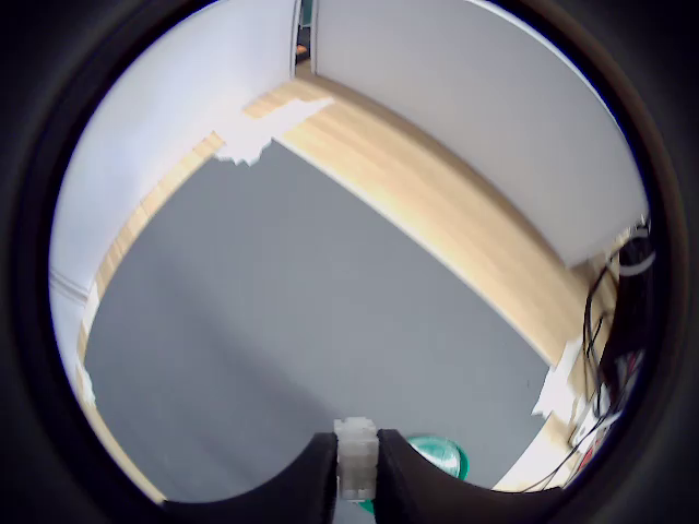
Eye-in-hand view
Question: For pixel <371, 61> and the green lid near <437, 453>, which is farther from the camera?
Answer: pixel <371, 61>

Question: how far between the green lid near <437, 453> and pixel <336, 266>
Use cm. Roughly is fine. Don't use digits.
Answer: fifteen centimetres

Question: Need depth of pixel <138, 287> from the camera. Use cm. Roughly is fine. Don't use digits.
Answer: nineteen centimetres

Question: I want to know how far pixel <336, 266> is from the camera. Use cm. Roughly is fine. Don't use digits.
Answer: twenty-one centimetres

